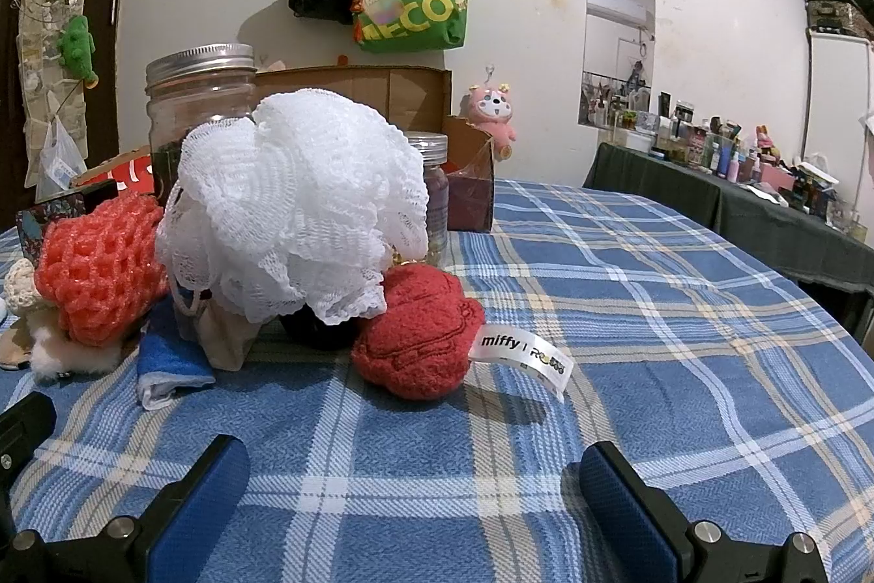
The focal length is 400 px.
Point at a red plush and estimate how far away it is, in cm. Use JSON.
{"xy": [414, 350], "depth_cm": 12.0}
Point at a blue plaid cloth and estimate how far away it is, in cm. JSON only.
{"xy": [410, 580], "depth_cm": 7.6}
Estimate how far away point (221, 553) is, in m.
0.078
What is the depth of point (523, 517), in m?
0.092
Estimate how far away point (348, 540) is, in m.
0.085
